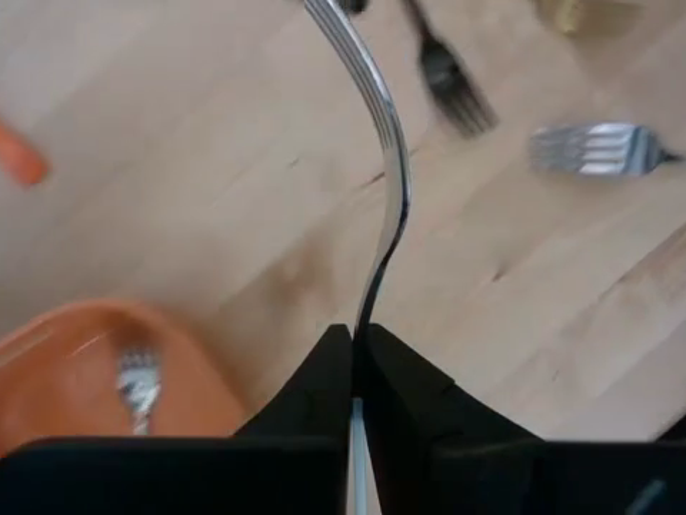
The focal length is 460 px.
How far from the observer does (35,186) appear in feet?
0.79

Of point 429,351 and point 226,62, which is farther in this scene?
point 429,351

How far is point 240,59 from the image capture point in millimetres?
253

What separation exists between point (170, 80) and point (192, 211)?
0.07 m

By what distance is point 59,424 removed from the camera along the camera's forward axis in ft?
0.81

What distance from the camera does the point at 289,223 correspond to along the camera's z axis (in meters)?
0.26

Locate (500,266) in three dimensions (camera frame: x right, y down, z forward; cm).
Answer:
(9.2, 0.6, 27.9)

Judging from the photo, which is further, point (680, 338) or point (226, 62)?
point (680, 338)

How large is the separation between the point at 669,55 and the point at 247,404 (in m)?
0.32

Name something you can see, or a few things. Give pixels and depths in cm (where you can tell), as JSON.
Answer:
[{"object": "orange tray", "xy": [17, 408], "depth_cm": 23.8}, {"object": "silver fork", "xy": [396, 172]}]

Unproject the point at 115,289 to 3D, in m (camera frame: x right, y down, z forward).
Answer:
(-0.129, 0.018, 0.251)

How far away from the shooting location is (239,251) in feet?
0.85

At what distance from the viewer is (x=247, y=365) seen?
263 millimetres

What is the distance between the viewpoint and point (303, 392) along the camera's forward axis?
0.07m

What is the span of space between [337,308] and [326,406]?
0.20 m

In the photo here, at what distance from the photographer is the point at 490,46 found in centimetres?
27.1

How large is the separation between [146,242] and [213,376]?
85mm

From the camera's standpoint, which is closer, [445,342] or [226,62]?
[226,62]
